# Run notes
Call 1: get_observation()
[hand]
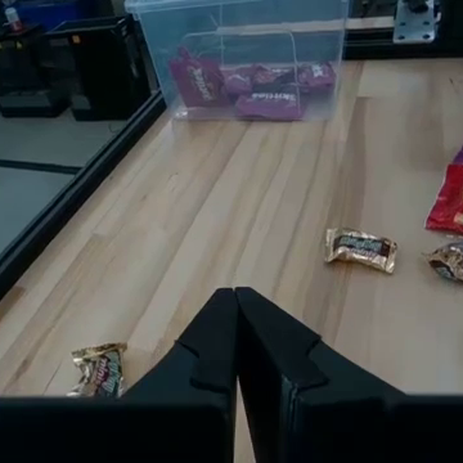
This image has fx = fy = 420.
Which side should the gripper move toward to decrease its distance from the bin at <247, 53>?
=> right
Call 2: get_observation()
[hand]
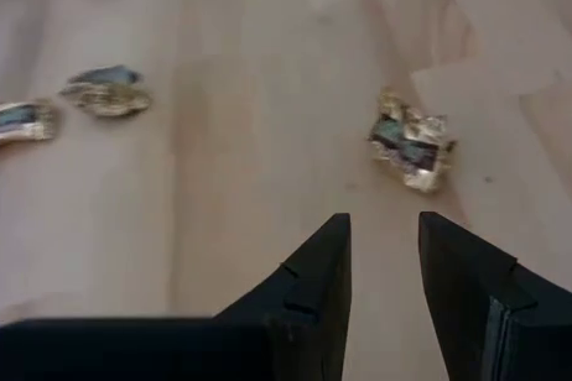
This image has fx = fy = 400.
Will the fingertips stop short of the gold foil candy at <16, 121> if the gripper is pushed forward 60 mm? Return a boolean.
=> true
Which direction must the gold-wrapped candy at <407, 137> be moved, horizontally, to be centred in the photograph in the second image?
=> left
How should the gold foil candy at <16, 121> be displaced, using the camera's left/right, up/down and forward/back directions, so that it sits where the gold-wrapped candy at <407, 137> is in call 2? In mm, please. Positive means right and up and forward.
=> +233, -14, -59
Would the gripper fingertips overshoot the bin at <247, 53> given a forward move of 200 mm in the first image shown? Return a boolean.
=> false
